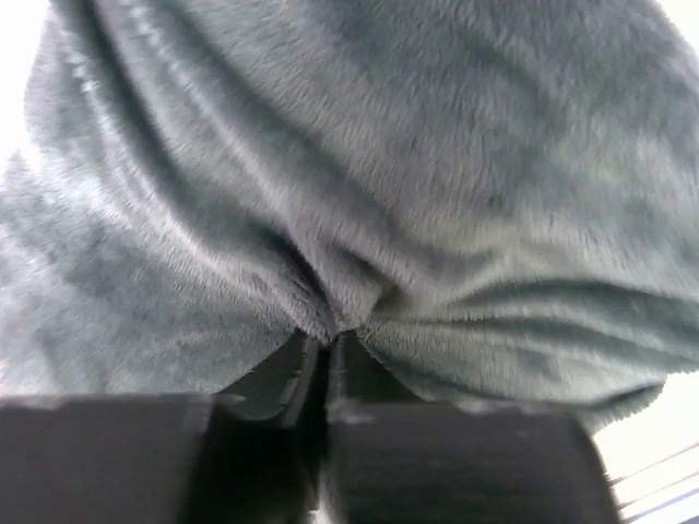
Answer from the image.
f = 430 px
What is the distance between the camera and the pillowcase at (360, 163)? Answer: I'd say 11.8 cm.
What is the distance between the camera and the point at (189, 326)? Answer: I'd say 14.6 cm.
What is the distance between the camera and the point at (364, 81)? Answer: I'd say 11.2 cm.
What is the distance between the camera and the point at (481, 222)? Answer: I'd say 11.7 cm.
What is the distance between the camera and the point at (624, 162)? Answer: I'd say 11.0 cm.
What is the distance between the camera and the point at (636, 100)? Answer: I'd say 10.5 cm.
